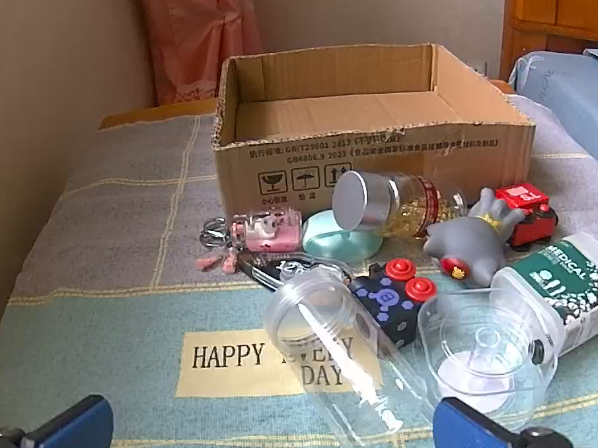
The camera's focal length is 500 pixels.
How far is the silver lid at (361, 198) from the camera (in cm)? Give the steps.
Actual size ≈ 3.7 cm
Edges: (359, 230), (364, 171)
Size in pixels = √((364 - 359)² + (230 - 171)²) = 59 px
Depth = focal length · actual size / size in pixels = 500 · 3.7 / 59 = 31.4 cm
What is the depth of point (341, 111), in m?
0.514
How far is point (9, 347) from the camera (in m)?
0.321
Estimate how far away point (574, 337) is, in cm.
25.0
